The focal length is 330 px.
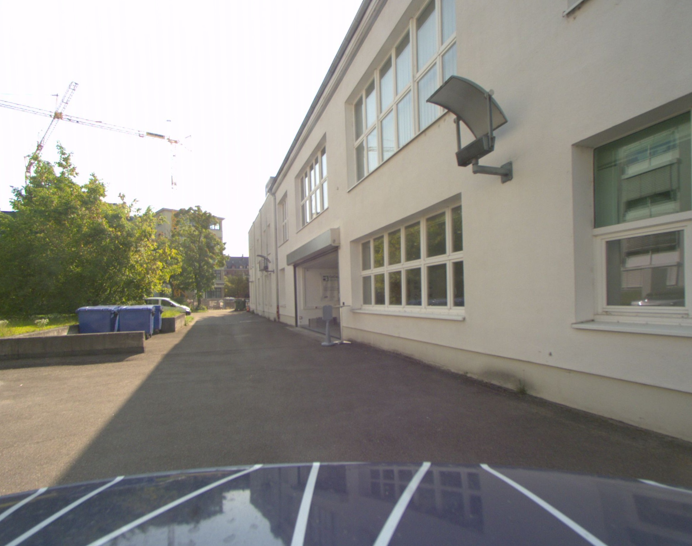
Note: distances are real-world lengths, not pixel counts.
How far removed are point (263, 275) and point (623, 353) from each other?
24.2m

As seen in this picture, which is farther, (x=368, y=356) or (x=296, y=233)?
(x=296, y=233)

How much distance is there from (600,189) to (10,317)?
20070mm

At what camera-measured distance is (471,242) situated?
5.50 meters

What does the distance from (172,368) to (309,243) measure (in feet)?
26.5

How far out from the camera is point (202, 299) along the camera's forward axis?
44.9m

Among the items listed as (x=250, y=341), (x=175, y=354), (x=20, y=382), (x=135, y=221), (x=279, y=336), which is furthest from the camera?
(x=135, y=221)

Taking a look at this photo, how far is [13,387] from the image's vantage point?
574 centimetres

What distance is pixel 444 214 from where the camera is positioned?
6.64 metres

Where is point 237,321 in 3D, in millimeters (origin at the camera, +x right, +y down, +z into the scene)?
(-8099, 3590, 23295)

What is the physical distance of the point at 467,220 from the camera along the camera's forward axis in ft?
18.4

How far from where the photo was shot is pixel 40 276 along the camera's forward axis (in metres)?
12.8

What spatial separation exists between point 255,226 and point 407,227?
24938 mm

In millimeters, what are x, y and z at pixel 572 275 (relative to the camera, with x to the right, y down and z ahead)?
(2596, 44, 4048)

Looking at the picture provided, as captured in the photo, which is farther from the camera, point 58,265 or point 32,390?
point 58,265

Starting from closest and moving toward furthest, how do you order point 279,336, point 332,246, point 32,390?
point 32,390
point 332,246
point 279,336

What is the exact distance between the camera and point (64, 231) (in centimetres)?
1455

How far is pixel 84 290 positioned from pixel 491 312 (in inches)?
769

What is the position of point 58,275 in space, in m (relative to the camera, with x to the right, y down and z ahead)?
(-13.22, 0.08, 13.90)

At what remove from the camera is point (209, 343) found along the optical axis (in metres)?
11.9

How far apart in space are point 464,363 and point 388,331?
8.15 feet

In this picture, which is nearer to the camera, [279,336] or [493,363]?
[493,363]

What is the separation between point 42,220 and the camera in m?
13.5
